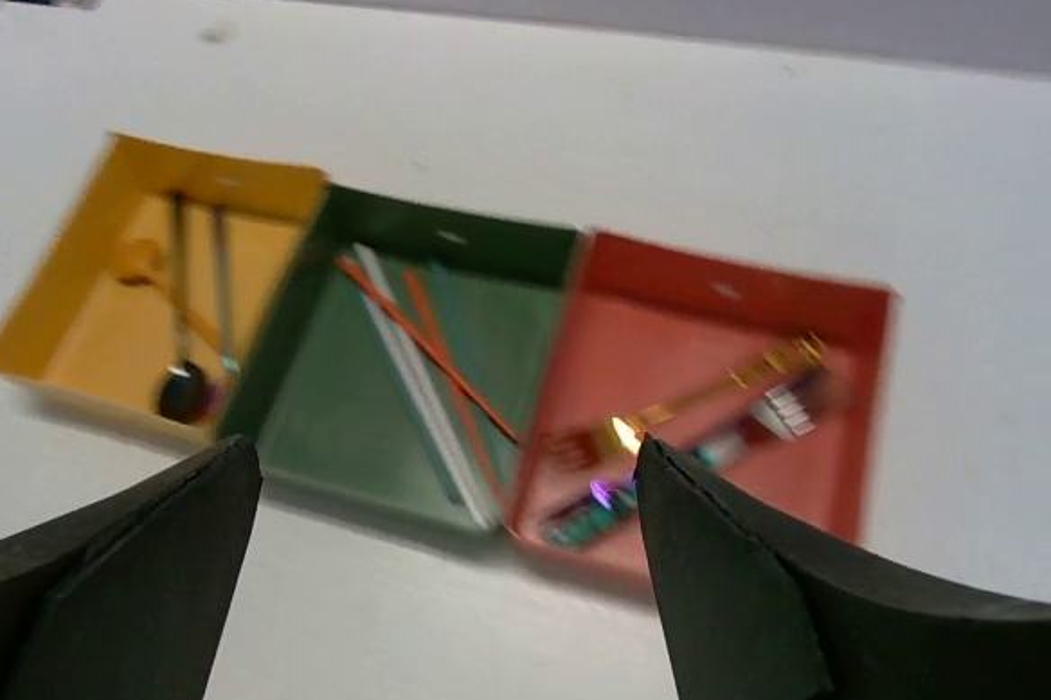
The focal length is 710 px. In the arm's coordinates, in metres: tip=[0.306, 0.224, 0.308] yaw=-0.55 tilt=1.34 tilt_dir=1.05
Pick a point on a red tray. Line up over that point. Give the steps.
Red tray: pixel (691, 323)
Spot straight below the gripper: (531, 625)
Gap right in the image ≈ 0.115 m
Gap up in the image ≈ 0.194 m
Image right, in the arm's axes = (cos(yaw), sin(yaw)) = (cos(-0.55), sin(-0.55)) = (0.853, -0.523)
Image up, in the arm's axes = (-sin(yaw), cos(yaw)) = (0.523, 0.853)
Move = gap right * image right + gap up * image up = 0.115 * (0.853, -0.523) + 0.194 * (0.523, 0.853) = (0.200, 0.105) m
Goal = tip + move = (0.306, 0.224) + (0.200, 0.105) = (0.506, 0.329) m
Length of the move = sqrt(0.200^2 + 0.105^2) = 0.226 m
Lined up to begin with (within 0.02 m)? 0.226 >= 0.02, so no
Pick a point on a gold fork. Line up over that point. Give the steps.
Gold fork: pixel (736, 380)
Spot straight below the gripper: (531, 625)
Gap right in the image ≈ 0.137 m
Gap up in the image ≈ 0.149 m
Image right, in the arm's axes = (cos(yaw), sin(yaw)) = (cos(-0.55), sin(-0.55)) = (0.853, -0.523)
Image up, in the arm's axes = (-sin(yaw), cos(yaw)) = (0.523, 0.853)
Move = gap right * image right + gap up * image up = 0.137 * (0.853, -0.523) + 0.149 * (0.523, 0.853) = (0.195, 0.055) m
Goal = tip + move = (0.306, 0.224) + (0.195, 0.055) = (0.501, 0.279) m
Length of the move = sqrt(0.195^2 + 0.055^2) = 0.203 m
Lined up to begin with (within 0.02 m)? 0.203 >= 0.02, so no
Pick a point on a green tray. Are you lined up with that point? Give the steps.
Green tray: pixel (323, 403)
Spot straight below the gripper: (531, 625)
Gap right in the image ≈ -0.138 m
Gap up in the image ≈ 0.145 m
Image right, in the arm's axes = (cos(yaw), sin(yaw)) = (cos(-0.55), sin(-0.55)) = (0.853, -0.523)
Image up, in the arm's axes = (-sin(yaw), cos(yaw)) = (0.523, 0.853)
Move = gap right * image right + gap up * image up = -0.138 * (0.853, -0.523) + 0.145 * (0.523, 0.853) = (-0.042, 0.196) m
Goal = tip + move = (0.306, 0.224) + (-0.042, 0.196) = (0.264, 0.420) m
Length of the move = sqrt((-0.042)^2 + 0.196^2) = 0.200 m
Lined up (within 0.02 m)? 0.200 >= 0.02, so no
